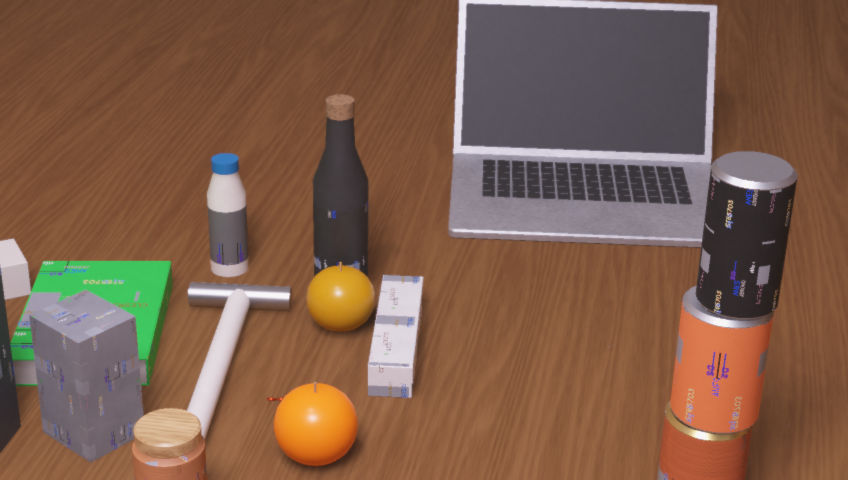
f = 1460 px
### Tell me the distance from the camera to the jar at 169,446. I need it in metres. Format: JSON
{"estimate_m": 1.20}

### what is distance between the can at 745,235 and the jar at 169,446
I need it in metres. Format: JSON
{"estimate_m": 0.49}

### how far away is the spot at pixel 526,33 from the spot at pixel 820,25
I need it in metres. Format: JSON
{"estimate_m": 0.76}

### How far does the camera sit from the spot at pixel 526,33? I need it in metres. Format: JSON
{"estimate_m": 1.96}

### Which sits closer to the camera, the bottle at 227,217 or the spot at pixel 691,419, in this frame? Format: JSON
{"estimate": "spot at pixel 691,419"}

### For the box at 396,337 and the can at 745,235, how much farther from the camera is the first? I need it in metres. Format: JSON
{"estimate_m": 0.36}

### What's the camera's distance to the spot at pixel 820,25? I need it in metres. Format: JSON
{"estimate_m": 2.49}

